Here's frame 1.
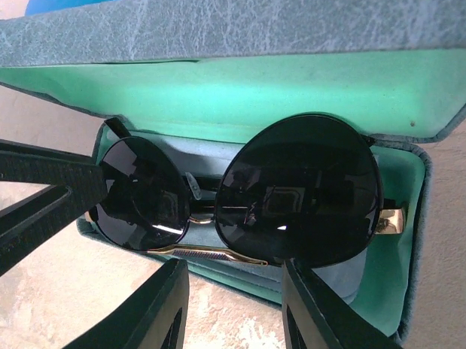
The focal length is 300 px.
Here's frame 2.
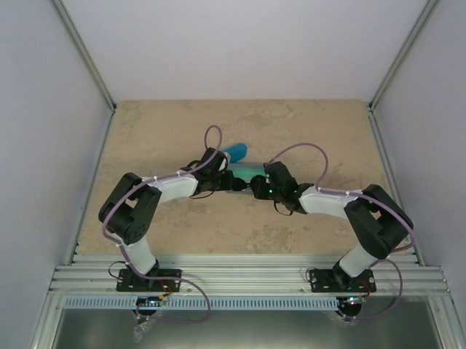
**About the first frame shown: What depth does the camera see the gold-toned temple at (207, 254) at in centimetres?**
12.1

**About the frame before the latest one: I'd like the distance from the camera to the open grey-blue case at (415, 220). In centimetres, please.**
9.3

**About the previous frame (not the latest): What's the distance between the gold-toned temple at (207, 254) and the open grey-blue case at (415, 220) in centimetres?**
7.6

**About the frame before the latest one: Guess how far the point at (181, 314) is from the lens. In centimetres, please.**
9.2

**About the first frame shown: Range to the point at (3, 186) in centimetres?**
23.3

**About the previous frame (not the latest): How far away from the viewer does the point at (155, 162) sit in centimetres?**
13.2

